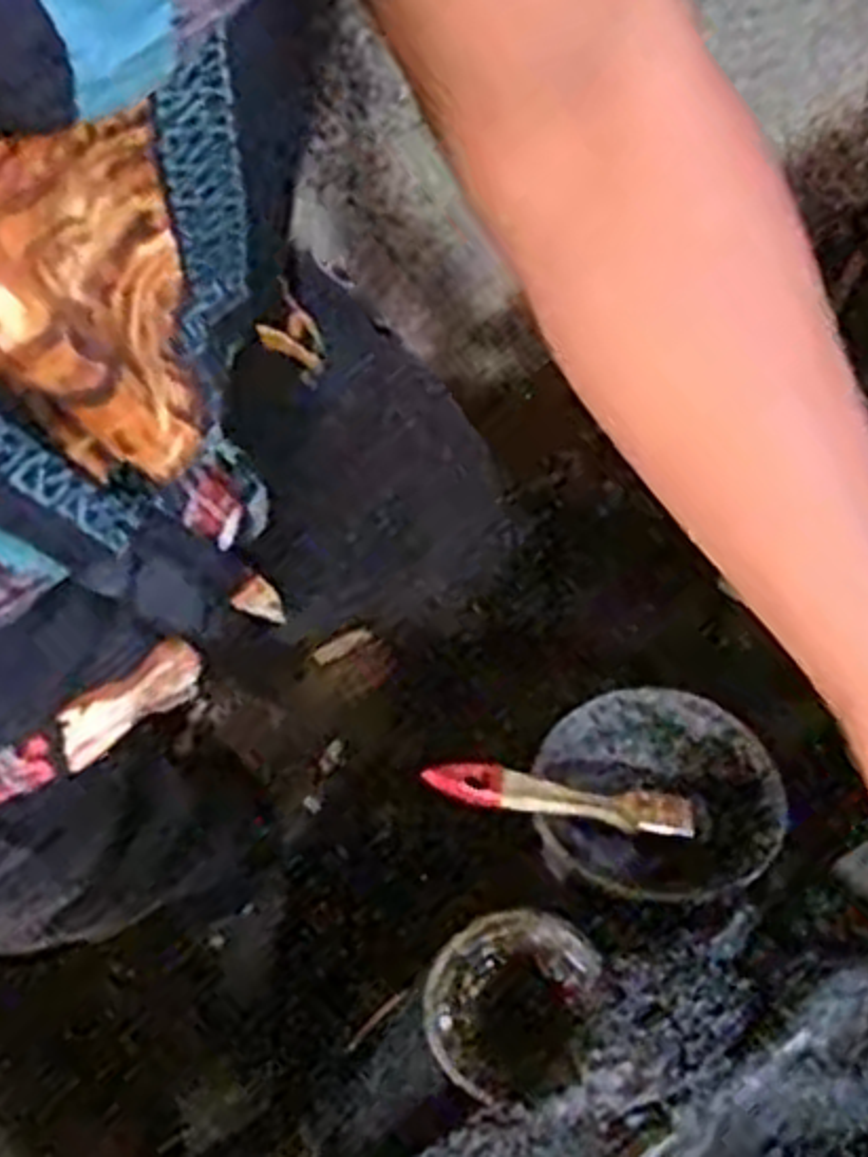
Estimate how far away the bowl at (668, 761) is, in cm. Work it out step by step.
Edges: (531, 820), (789, 820)
True size parallel to the image plane: about 13.5 cm
Apparent size = 789 - 531 = 258 px
Focal length: about 1360 px
Depth = focal length * true size / apparent size = 1360 * 13.5 / 258 = 71.2 cm
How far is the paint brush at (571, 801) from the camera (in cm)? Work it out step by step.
Edges: (420, 775), (697, 822)
True size parallel to the image plane: about 14.2 cm
Apparent size = sqrt((697 - 420)^2 + (822 - 775)^2) = 281 px
Depth = focal length * true size / apparent size = 1360 * 14.2 / 281 = 68.7 cm
